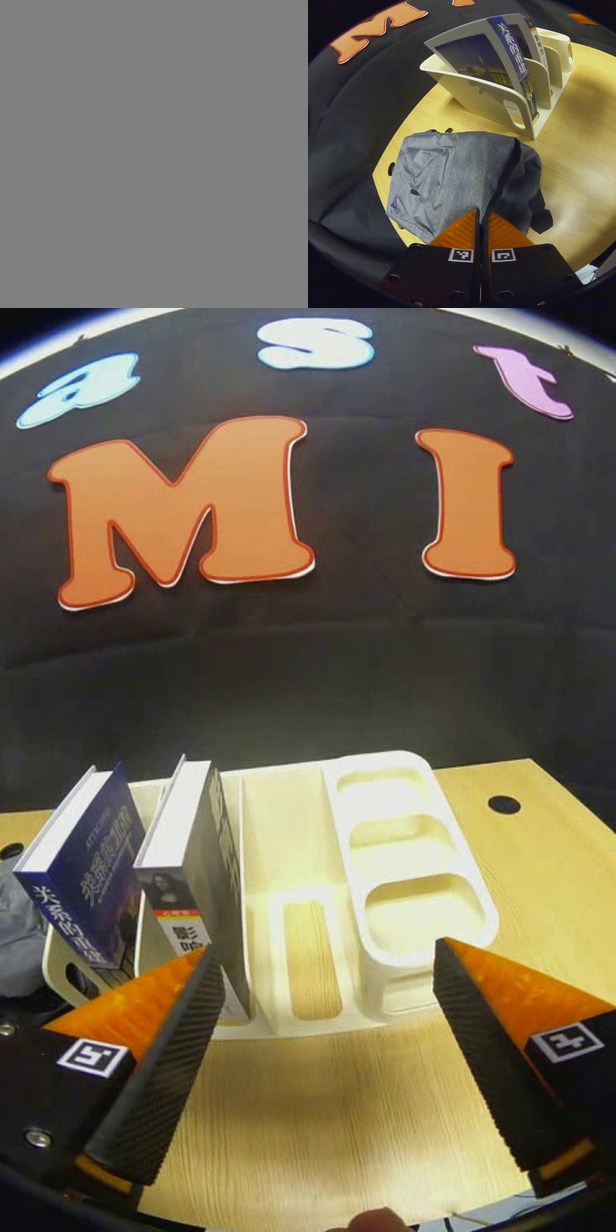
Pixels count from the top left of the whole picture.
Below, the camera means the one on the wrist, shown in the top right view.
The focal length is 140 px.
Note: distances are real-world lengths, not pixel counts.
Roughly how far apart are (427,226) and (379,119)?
447 millimetres

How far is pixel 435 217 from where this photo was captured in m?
0.262

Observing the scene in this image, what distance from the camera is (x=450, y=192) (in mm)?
265

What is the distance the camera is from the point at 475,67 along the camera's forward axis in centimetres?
19.5

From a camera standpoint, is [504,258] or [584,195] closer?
[504,258]

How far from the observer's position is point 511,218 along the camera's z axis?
7.04 inches

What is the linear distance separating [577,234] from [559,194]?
0.344ft

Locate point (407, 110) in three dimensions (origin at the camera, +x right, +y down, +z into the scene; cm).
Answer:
(-23.4, -20.6, 51.5)

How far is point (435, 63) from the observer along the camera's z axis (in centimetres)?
25.2

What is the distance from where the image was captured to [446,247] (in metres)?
0.069

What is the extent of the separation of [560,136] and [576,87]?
0.613ft

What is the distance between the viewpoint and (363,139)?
16.90 inches

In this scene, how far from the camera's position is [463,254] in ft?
0.200

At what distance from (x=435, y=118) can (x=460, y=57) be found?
0.263m

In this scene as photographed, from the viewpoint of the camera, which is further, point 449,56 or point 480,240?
point 449,56

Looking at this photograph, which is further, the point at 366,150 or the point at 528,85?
the point at 366,150

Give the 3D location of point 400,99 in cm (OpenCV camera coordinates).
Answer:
(-24.9, -24.1, 46.2)
